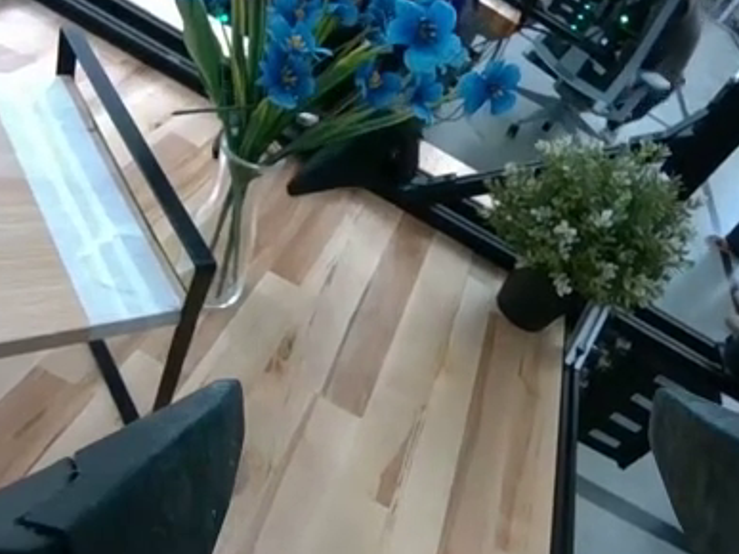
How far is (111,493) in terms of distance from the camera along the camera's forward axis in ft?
0.219

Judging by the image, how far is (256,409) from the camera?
468 millimetres

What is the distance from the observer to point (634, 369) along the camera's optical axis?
776mm

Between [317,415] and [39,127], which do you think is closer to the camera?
[39,127]

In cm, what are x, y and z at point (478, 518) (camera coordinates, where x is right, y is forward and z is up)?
(8.7, 47.9, -19.2)

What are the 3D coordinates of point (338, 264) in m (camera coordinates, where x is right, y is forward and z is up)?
(-0.030, 0.624, 0.012)

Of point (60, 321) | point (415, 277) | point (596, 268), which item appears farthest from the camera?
point (415, 277)

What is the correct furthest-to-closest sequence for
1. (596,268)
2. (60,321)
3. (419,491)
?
(596,268), (419,491), (60,321)

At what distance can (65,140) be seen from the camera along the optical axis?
1.194ft

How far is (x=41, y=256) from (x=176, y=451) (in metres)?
0.259

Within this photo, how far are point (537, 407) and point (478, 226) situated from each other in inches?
9.58

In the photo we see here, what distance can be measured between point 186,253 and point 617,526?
1793 mm

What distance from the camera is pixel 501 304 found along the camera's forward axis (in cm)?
68.7

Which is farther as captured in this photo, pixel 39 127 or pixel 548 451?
pixel 548 451

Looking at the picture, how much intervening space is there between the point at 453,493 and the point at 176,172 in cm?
39.8

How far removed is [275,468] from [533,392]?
290mm

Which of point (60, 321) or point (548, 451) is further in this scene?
point (548, 451)

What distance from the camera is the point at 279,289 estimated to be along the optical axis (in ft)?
1.860

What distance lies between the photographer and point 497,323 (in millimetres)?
668

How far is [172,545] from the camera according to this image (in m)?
0.080

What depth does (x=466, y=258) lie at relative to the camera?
2.394 ft

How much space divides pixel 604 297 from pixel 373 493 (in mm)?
276

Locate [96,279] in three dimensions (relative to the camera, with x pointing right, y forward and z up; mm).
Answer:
(-132, 306, -2)
